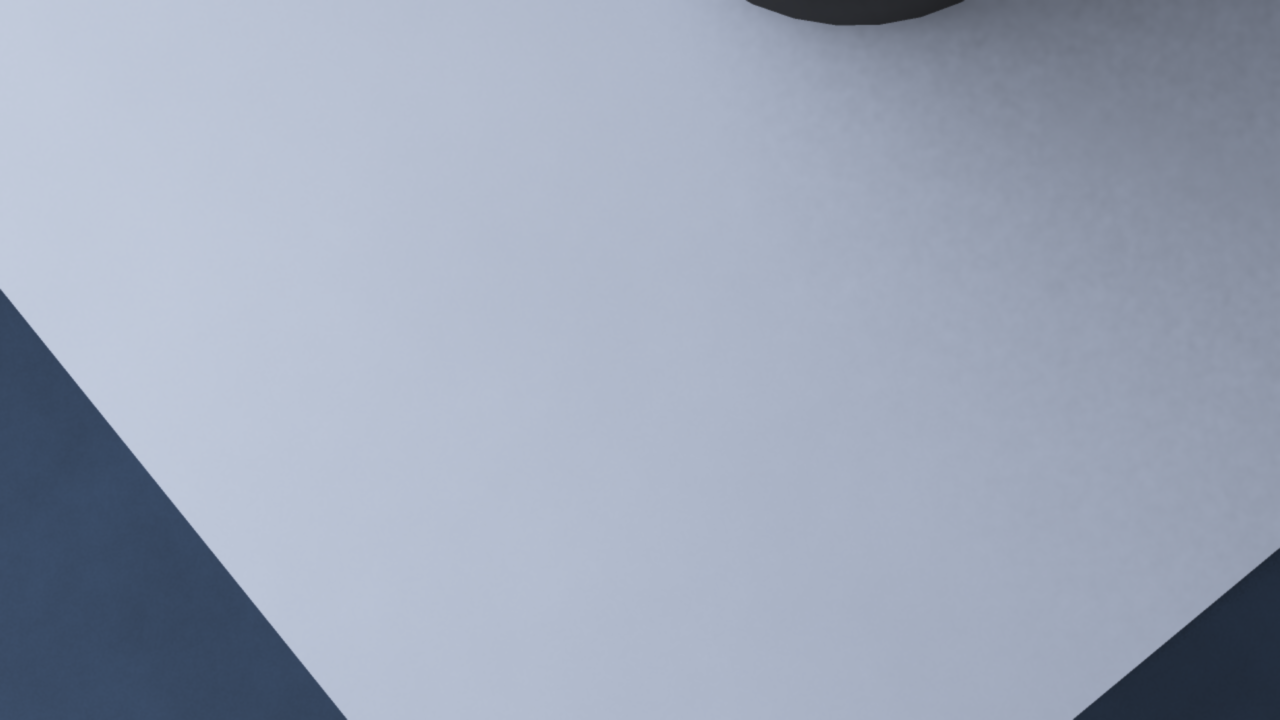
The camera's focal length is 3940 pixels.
The distance from the camera to point (949, 551) is 69.2 cm.
The segment joining point (600, 114) and point (843, 188) has a length of 4.5 cm.
From the lens, point (843, 188) is about 70.0 cm away.
Point (756, 214) lies at a distance from point (1189, 565) of about 9.8 cm.
Seen from the camera, point (600, 114) lies at a depth of 70.2 cm.
The segment joining point (945, 239) and point (557, 351) has a length of 7.2 cm.
From where the picture was taken, point (756, 214) is about 69.9 cm away.
